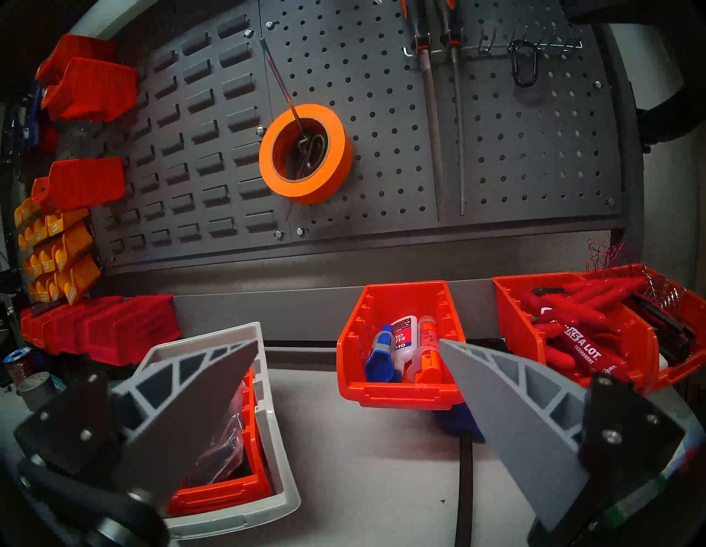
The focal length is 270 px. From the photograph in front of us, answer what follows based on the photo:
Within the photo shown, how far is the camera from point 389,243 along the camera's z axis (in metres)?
0.375

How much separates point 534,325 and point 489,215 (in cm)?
16.5

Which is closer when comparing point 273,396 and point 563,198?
point 563,198

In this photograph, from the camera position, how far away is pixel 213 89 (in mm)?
368

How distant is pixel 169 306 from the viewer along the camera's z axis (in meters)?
0.447

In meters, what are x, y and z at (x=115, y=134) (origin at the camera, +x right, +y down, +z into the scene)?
(-0.453, -0.266, 0.431)

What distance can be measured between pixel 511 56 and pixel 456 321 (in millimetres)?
316

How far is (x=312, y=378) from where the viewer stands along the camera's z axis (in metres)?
0.438

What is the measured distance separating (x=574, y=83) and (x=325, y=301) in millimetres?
434

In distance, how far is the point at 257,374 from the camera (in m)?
0.262

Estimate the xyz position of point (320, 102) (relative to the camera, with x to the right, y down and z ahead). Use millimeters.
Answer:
(-37, -226, 340)

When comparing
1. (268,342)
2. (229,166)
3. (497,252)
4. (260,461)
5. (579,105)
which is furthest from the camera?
(268,342)

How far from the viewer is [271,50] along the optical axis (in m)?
0.335

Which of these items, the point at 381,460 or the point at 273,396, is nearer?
the point at 381,460

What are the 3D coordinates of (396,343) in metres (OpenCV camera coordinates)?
(0.054, 0.080, 0.292)

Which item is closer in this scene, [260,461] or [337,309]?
[260,461]

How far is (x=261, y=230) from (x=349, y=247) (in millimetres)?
141

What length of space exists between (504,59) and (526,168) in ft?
0.446

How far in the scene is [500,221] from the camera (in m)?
0.327

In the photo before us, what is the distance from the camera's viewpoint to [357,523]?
8.08 inches

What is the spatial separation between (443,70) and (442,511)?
1.531 ft

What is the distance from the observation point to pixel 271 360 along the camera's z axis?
1.672 ft

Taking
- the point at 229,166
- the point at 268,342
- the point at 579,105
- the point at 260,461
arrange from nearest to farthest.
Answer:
the point at 260,461 → the point at 579,105 → the point at 229,166 → the point at 268,342
